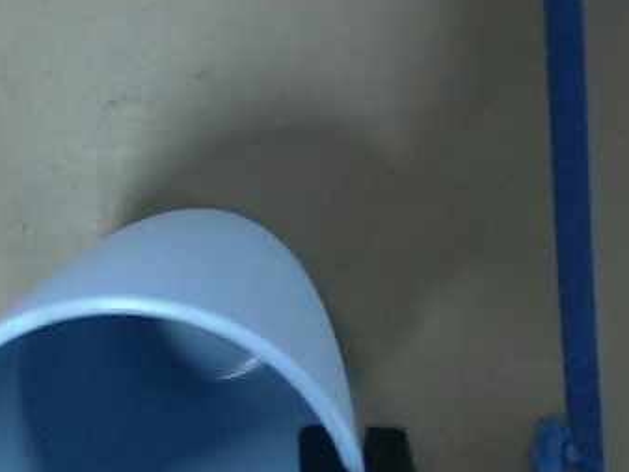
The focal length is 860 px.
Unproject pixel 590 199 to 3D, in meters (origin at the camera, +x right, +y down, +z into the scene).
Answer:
(0.075, -0.010, 0.235)

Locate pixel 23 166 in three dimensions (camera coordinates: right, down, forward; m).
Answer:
(-0.079, -0.019, 0.231)

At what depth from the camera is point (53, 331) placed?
0.669 feet

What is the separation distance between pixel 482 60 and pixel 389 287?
0.221 ft

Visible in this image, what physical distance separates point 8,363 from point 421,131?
11.7 cm

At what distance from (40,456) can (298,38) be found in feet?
0.386

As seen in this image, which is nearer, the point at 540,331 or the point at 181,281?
the point at 181,281

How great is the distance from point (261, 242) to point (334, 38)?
5.6 cm

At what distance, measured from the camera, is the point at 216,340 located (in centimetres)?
24.6

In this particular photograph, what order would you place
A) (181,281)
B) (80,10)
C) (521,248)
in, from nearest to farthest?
(181,281) → (80,10) → (521,248)

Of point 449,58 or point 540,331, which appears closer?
point 449,58

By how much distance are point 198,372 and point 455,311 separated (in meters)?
0.075

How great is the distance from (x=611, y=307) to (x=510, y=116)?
63 millimetres

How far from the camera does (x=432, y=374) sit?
0.251m

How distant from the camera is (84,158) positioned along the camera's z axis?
0.756 ft

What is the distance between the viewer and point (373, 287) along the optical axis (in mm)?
242

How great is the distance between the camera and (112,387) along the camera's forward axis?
0.224m

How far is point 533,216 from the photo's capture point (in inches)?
9.31

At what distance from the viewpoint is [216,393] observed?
0.244 meters

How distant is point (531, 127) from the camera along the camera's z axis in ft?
0.751

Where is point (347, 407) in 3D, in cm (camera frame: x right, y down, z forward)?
(0.6, 3.0, 15.7)

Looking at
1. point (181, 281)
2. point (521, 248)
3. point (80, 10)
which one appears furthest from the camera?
point (521, 248)

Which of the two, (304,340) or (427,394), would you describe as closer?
(304,340)
